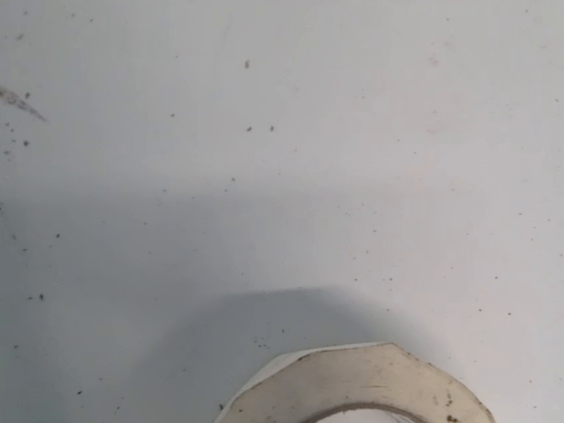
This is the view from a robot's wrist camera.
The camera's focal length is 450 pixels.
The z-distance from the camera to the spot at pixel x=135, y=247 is 16.7 centimeters.
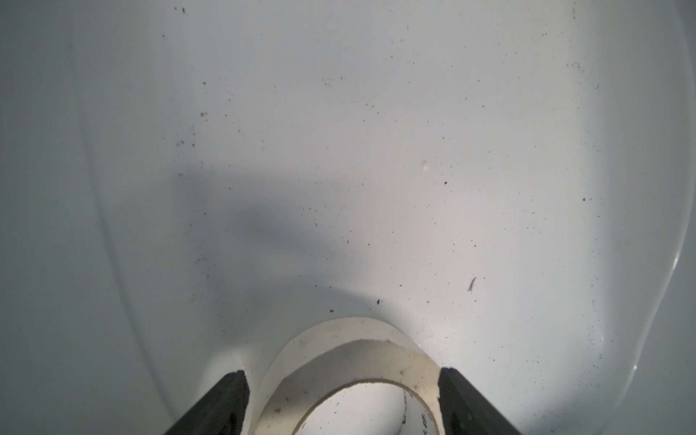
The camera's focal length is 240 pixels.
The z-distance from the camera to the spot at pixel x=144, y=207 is 11.9 centimeters.
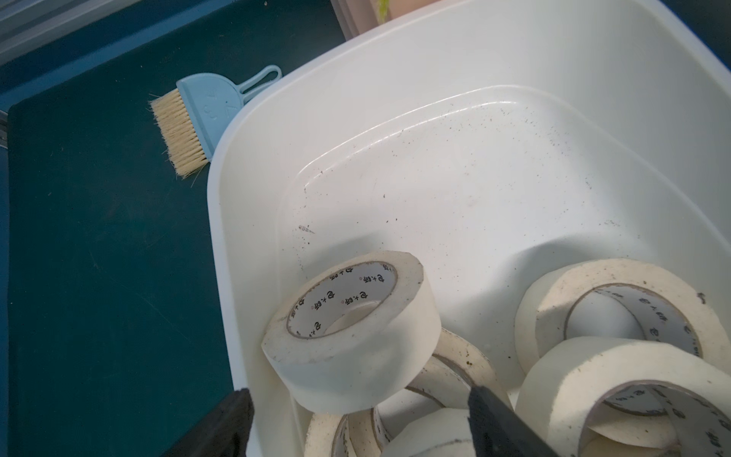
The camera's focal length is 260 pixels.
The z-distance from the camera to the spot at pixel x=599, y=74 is 19.8 centimeters.
